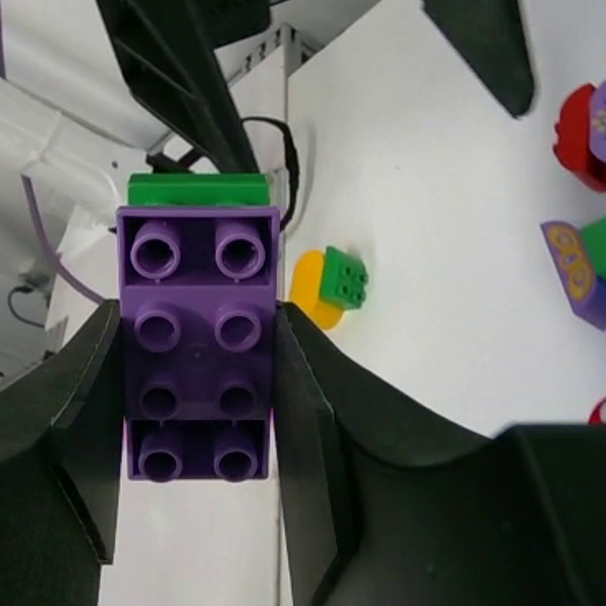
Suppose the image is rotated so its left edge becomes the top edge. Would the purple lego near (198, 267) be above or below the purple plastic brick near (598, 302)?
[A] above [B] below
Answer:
[A] above
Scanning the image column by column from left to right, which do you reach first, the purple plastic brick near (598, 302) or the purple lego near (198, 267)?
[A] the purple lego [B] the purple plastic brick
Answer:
[A] the purple lego
